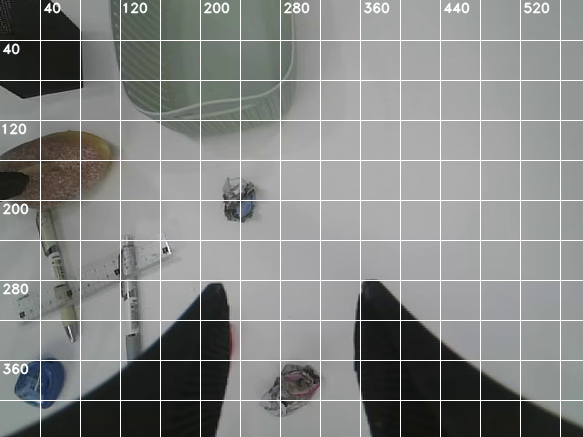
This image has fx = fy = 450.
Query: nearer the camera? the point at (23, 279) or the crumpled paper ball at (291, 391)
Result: The crumpled paper ball at (291, 391) is nearer the lens.
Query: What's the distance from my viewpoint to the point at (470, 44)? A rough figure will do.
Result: Depth: 44 cm.
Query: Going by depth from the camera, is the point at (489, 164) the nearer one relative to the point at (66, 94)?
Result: Yes
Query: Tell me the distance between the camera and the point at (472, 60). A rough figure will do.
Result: The camera is 44 cm from the point at (472, 60).
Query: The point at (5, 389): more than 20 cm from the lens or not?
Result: Yes
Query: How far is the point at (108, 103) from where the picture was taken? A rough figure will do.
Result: The point at (108, 103) sits about 48 cm away.
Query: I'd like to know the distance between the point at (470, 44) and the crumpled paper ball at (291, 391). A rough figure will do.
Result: It comes to 37 cm.
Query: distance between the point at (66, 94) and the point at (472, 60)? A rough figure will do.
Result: Around 43 cm.
